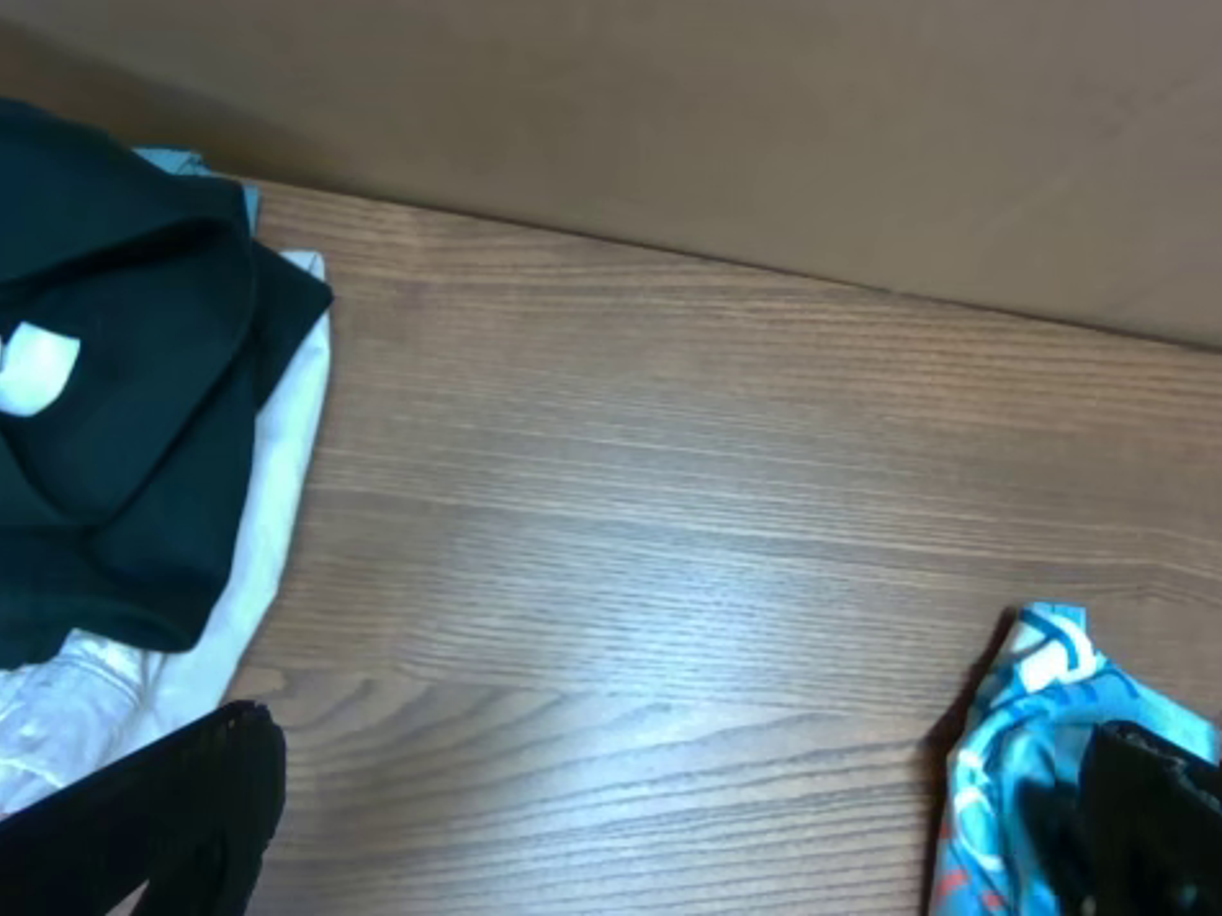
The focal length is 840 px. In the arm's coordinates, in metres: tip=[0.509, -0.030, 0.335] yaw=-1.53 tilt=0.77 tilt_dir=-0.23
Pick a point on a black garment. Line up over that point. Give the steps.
Black garment: at (45, 400)
Where the gripper would land: (512, 709)
Gap right in the picture ≈ -0.170 m
Gap up in the picture ≈ 0.101 m
Picture right, in the arm's axes = (cos(yaw), sin(yaw)) = (cos(-1.53), sin(-1.53)) = (0.041, -0.999)
Picture up, in the arm's axes = (-sin(yaw), cos(yaw)) = (0.999, 0.041)
Move = gap right × picture right + gap up × picture up = -0.170 × (0.041, -0.999) + 0.101 × (0.999, 0.041) = (0.094, 0.174) m
New position = tip + move = (0.509, -0.030) + (0.094, 0.174) = (0.603, 0.144) m
Length of the move = √(0.094² + 0.174²) = 0.198 m
Already lined up (within 0.02 m)? 0.198 ≥ 0.02, so no
